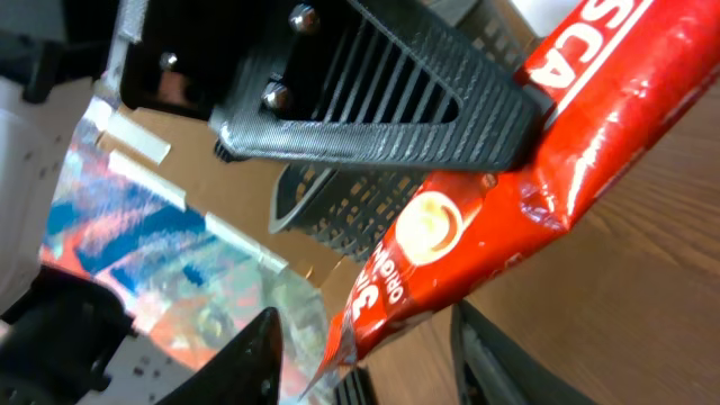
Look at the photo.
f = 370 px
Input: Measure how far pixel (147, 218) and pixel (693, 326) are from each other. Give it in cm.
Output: My estimate is 94.1 cm.
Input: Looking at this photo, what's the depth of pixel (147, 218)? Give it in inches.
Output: It's roughly 33.2 in from the lens.
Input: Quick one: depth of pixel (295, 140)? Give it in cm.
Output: Its depth is about 9.6 cm.
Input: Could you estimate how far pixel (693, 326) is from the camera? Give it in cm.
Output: Maybe 30.9 cm.
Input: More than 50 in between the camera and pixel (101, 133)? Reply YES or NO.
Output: NO
